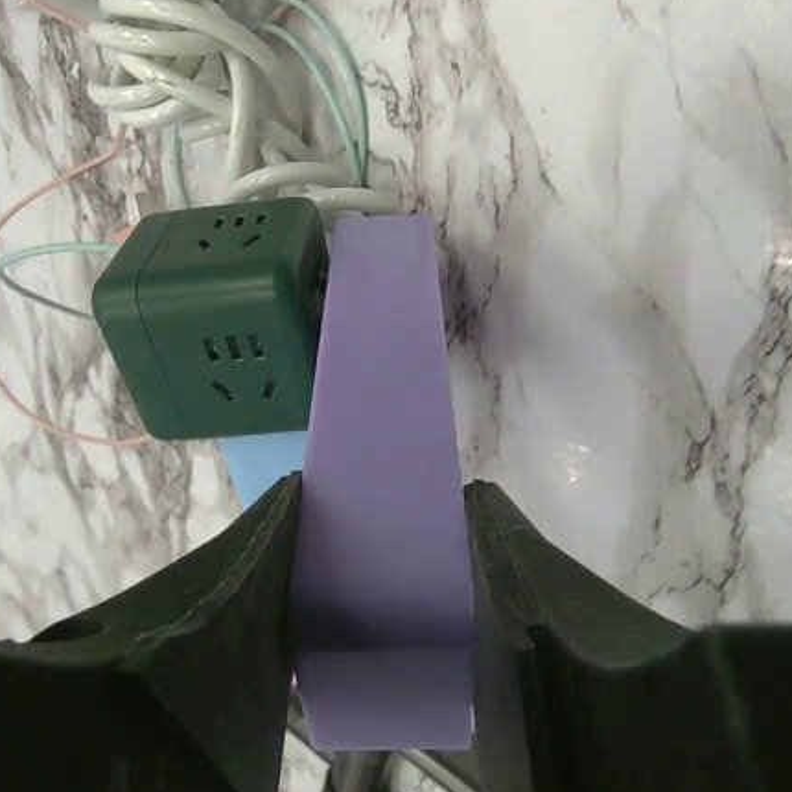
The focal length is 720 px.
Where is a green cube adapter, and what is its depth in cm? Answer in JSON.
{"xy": [209, 295], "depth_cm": 18.9}
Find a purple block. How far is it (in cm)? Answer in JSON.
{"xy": [380, 605], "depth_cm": 11.8}
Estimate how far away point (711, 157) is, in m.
0.201
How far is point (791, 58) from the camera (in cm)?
18.4
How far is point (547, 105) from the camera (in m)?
0.224
